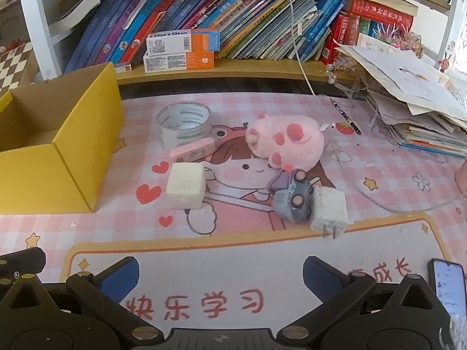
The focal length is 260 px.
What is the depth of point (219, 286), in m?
0.248
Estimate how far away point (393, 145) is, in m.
0.402
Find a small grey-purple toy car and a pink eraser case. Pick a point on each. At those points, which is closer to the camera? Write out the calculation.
Small grey-purple toy car: at (291, 193), depth ≈ 27.1 cm
Pink eraser case: at (192, 148), depth ≈ 34.4 cm
Depths: 27.1 < 34.4
Answer: small grey-purple toy car
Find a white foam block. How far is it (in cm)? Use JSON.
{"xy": [186, 185], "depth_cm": 29.6}
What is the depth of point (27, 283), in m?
0.068
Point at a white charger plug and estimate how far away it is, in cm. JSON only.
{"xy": [329, 210], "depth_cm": 27.6}
